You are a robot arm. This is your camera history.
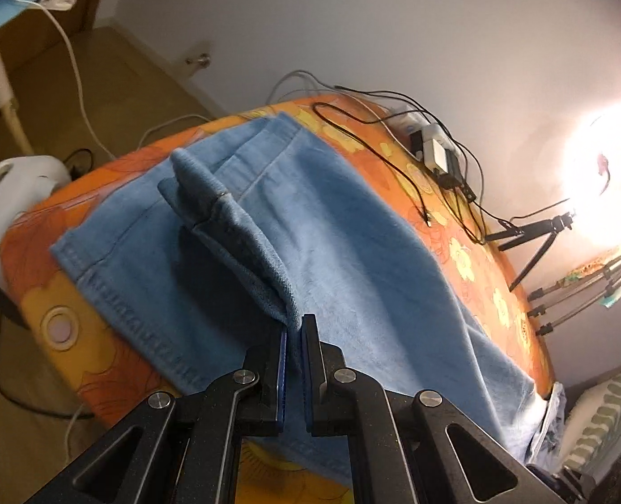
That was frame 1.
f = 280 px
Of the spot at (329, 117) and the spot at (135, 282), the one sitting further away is the spot at (329, 117).
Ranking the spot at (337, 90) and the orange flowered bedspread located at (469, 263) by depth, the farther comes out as the spot at (337, 90).
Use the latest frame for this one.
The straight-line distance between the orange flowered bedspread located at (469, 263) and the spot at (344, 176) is 249 millimeters.
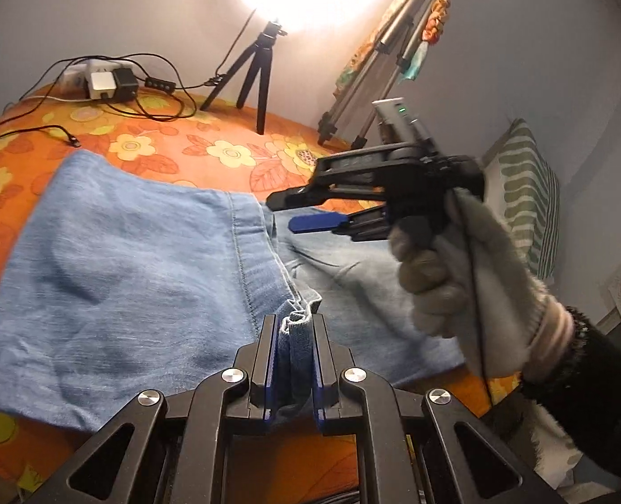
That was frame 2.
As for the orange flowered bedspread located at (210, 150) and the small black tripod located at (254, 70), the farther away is the small black tripod.
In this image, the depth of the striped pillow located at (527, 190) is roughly 610 millimeters.
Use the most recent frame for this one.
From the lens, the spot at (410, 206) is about 246 millimeters away.
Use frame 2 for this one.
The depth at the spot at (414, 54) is 405 millimeters.
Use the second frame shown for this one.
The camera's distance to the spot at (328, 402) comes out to 72 millimeters.
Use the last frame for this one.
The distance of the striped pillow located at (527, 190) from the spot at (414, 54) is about 523 millimeters.
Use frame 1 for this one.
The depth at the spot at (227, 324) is 134 millimeters.
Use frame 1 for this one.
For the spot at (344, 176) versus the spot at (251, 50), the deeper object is the spot at (251, 50).
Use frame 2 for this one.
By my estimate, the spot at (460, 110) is 660 millimeters from the camera.
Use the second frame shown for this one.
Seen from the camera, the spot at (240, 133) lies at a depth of 405 millimeters.
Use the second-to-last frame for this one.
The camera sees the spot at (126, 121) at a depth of 544 millimeters.
